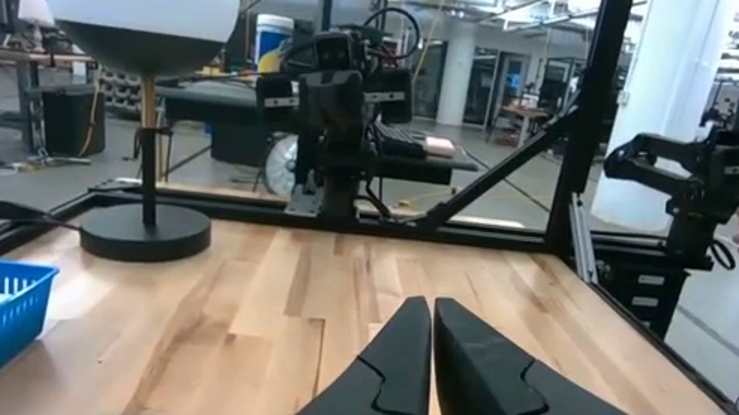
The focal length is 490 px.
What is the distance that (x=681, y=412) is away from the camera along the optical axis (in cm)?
41.6

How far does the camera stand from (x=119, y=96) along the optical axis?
408.5 centimetres

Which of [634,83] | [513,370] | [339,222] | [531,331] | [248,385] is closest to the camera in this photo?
[513,370]

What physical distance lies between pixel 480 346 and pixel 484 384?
0.48 inches

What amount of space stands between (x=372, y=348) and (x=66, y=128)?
4.346 meters

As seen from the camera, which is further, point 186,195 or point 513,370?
point 186,195

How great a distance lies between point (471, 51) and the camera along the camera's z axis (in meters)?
4.443

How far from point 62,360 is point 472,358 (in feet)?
1.480

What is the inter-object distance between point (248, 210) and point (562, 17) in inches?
169.65

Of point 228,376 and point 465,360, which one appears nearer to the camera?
point 465,360

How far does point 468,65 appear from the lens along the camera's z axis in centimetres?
445.6

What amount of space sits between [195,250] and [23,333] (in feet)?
0.824

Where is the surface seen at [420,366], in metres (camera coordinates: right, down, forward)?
(0.008, 0.024, 0.071)

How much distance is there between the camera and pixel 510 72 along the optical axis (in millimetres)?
4529

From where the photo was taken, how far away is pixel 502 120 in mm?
4438

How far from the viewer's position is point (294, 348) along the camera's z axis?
472 mm

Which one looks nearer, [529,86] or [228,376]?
[228,376]

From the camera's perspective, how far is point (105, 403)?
370mm

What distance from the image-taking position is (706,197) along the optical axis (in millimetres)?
775

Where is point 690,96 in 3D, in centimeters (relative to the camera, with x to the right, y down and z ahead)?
(248.2, -85.9, 368.3)

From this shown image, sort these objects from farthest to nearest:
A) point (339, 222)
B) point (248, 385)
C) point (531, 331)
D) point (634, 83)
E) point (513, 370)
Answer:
point (634, 83) → point (339, 222) → point (531, 331) → point (248, 385) → point (513, 370)

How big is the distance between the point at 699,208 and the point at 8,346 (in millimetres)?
936

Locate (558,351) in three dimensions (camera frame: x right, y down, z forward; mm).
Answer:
(201, 153, 500)
